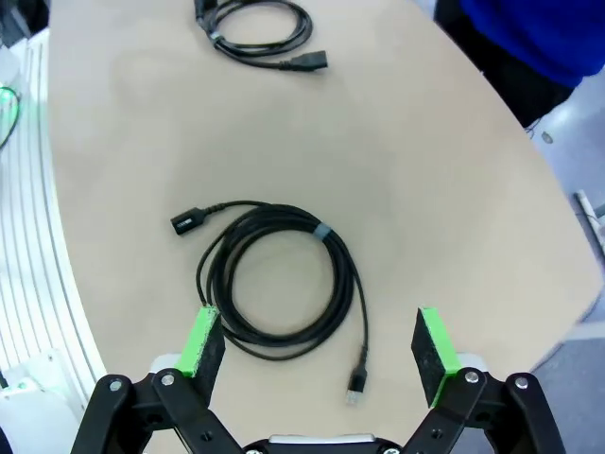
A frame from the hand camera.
<question>How far is it from the spot at pixel (106, 43) over to the USB coil at (321, 230)? In mm, please.</question>
<answer>442 millimetres</answer>
<question>Report the depth value at the USB coil at (321, 230). In mm, please.</question>
<answer>330 millimetres</answer>
<question>Do you think the spot at pixel (106, 43) or the spot at pixel (512, 271) is closer to the camera?</question>
<answer>The spot at pixel (512, 271)</answer>
<question>what is distance of the spot at pixel (406, 51) to the camera
In mm, please.</question>
<answer>428 millimetres</answer>
<question>At what distance from the camera does the spot at pixel (559, 208) appear? In mm, please.</question>
<answer>376 millimetres</answer>
<question>Let me check the distance from the spot at pixel (281, 257) to the spot at pixel (512, 271). In mm, please.</question>
<answer>264 millimetres</answer>
<question>Roughly how far is the spot at pixel (358, 219) from the spot at pixel (73, 235) in the actual scene? In mm, please.</question>
<answer>318 millimetres</answer>
<question>Find the distance between the spot at pixel (406, 51) and the spot at pixel (559, 208). In mm, please.</question>
<answer>305 millimetres</answer>
